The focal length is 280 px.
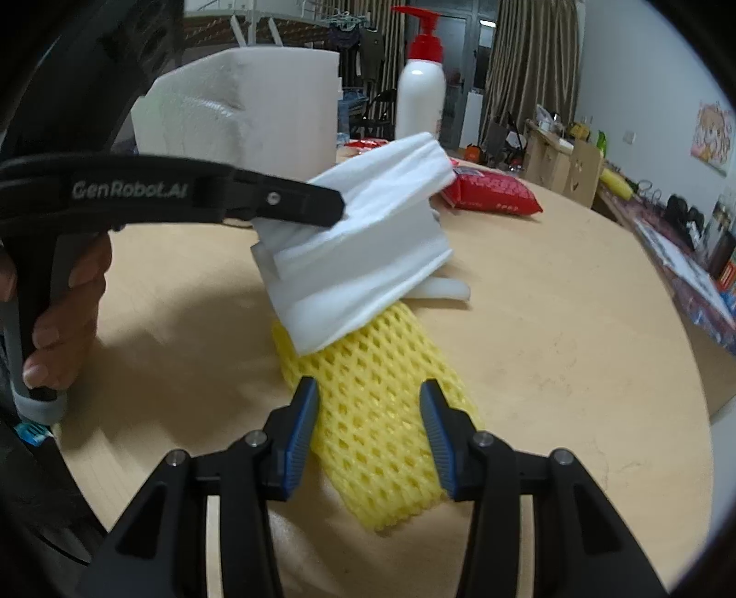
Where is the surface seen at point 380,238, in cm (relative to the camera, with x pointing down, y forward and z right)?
(-3.5, 12.8, 0.5)

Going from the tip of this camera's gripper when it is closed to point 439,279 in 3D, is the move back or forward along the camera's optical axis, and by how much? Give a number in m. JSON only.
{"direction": "forward", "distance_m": 0.028}

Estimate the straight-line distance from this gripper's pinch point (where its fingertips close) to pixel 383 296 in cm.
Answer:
4.5

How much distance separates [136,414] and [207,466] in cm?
8.2

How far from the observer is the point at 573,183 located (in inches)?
25.48

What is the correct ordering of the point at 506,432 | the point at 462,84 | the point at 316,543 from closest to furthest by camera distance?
1. the point at 316,543
2. the point at 506,432
3. the point at 462,84

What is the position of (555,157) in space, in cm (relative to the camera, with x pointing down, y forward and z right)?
(-77.9, 101.8, 93.4)

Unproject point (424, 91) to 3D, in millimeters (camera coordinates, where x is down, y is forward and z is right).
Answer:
(-155, 150, 39)

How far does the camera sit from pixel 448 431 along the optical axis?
79 millimetres

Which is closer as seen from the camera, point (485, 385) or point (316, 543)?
point (316, 543)

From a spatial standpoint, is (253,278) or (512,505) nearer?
(512,505)

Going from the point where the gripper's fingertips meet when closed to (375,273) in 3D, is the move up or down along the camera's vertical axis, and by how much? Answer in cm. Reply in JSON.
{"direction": "up", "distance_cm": 5.5}

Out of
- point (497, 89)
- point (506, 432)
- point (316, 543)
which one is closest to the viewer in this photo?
point (316, 543)

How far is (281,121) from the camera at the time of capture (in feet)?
0.617

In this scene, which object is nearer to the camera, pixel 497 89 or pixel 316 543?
pixel 316 543

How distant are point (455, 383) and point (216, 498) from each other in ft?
0.367

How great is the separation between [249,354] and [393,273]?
0.083 m

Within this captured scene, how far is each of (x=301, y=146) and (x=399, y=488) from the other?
0.274 m

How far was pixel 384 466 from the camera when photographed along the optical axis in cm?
9.0

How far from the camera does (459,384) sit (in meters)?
0.111

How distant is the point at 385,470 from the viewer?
89 millimetres

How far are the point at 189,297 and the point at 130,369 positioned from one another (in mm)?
63

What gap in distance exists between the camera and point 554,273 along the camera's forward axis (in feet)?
0.650

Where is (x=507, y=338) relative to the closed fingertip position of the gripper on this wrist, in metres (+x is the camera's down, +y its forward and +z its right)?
(-0.022, 0.020, 0.079)

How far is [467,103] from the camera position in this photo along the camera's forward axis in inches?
95.63

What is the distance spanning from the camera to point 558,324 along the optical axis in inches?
6.28

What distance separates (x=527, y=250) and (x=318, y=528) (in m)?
0.249
